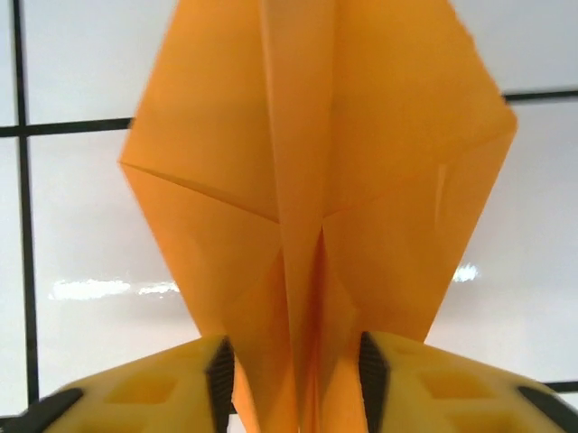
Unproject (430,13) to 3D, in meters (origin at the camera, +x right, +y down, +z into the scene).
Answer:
(0.049, -0.072, 0.123)

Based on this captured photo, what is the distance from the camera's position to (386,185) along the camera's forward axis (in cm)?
12.0

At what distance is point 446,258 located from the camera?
0.395 ft

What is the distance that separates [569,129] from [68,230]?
0.178 meters

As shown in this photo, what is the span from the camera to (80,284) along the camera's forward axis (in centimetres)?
12.2

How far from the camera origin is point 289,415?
10.7 centimetres

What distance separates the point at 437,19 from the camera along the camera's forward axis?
123 mm

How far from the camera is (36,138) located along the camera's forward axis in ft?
0.407

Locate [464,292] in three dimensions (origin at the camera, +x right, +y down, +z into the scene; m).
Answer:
(0.060, 0.025, 0.121)

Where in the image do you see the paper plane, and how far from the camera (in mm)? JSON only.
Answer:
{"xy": [315, 180], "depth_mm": 121}

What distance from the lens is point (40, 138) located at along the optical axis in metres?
0.124

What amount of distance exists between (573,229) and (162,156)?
14.3 centimetres

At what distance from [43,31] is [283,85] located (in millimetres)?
88

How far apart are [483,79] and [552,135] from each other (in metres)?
0.031

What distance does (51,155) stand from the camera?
0.406 feet
